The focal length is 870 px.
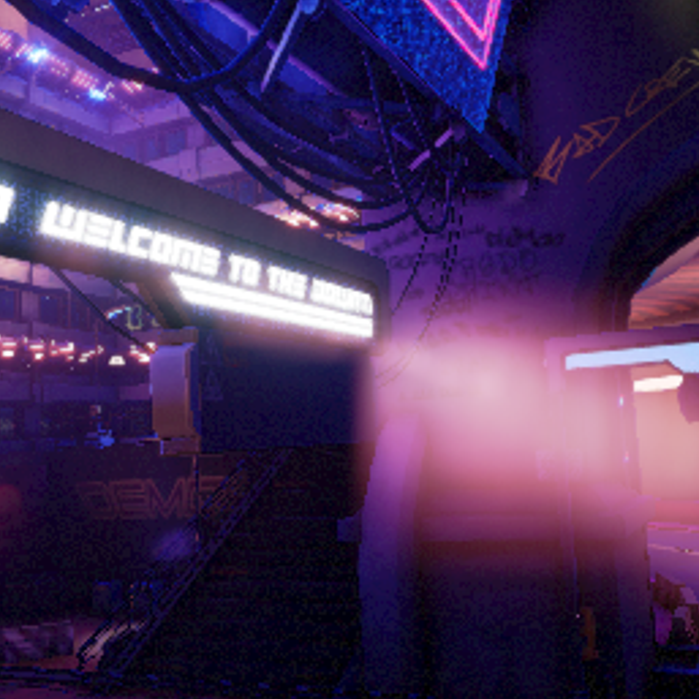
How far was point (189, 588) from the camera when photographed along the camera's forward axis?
24.0m

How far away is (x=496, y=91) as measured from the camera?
18.0m

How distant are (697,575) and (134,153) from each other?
30427mm

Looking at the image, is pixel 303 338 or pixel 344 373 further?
pixel 344 373

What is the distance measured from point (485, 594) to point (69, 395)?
79.6 feet

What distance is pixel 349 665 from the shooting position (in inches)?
762

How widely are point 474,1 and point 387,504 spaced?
382 inches

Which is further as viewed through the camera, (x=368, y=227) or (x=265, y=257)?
(x=368, y=227)

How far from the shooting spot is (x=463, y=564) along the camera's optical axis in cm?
1790

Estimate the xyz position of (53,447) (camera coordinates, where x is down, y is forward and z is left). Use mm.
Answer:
(3977, 35813, 12025)

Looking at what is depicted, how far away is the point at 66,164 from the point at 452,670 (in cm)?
1579

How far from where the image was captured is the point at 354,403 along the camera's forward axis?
7.13 meters

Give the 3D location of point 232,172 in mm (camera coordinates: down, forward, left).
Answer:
(-7637, 37606, 4987)

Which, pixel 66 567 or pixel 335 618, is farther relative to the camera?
pixel 66 567

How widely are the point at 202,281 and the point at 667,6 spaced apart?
15.3 metres

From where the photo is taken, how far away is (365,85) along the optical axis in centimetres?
1306

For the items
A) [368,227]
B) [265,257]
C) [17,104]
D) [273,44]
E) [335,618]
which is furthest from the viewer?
[17,104]

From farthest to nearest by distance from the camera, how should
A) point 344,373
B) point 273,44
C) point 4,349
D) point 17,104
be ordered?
1. point 17,104
2. point 4,349
3. point 273,44
4. point 344,373

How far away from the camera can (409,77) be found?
12.4 meters

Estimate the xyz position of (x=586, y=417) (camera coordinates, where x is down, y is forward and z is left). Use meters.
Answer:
(1.38, 17.62, -4.84)

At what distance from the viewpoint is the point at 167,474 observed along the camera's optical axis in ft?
107

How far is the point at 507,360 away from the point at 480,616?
17.3 feet
